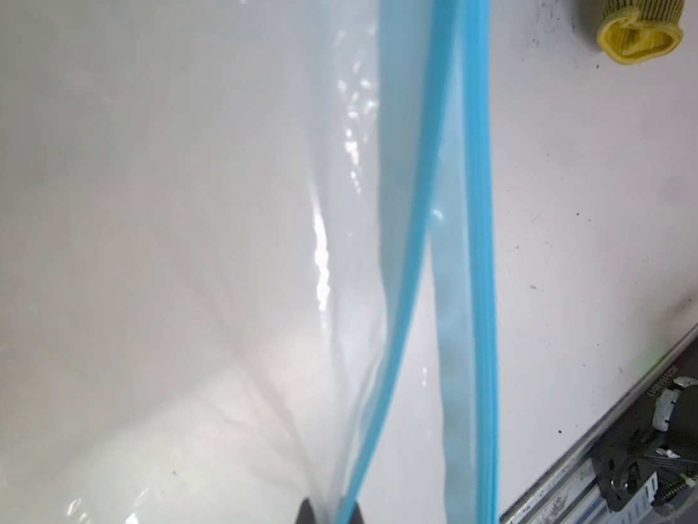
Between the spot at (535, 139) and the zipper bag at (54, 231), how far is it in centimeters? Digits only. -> 28.8
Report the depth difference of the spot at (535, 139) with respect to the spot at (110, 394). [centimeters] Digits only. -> 10.6
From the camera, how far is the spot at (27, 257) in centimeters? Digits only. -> 17.2
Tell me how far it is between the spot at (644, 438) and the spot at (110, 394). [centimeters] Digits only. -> 43.0
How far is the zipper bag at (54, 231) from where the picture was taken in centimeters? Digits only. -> 17.5
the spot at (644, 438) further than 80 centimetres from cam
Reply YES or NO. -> NO
